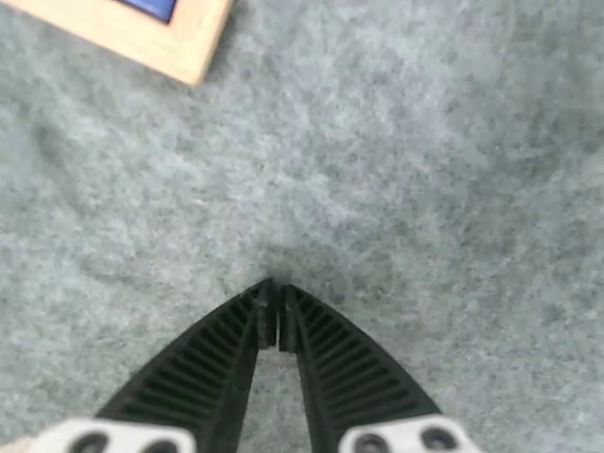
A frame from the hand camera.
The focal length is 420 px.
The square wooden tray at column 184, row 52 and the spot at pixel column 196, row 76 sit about 0.2 in from each other.
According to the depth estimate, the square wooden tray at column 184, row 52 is 3.6 in from the camera.
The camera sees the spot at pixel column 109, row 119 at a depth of 4.0 in.
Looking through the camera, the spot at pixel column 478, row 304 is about 4.9 in away.
